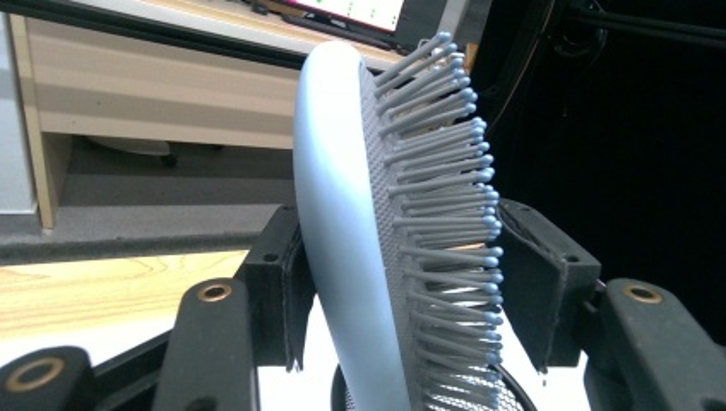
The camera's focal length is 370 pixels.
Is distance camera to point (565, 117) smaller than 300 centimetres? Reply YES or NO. YES
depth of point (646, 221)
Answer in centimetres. 109.7
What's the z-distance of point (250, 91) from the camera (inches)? 48.3
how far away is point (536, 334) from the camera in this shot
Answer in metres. 0.079
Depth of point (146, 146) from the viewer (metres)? 1.584
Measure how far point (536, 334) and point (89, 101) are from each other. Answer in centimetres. 130.5
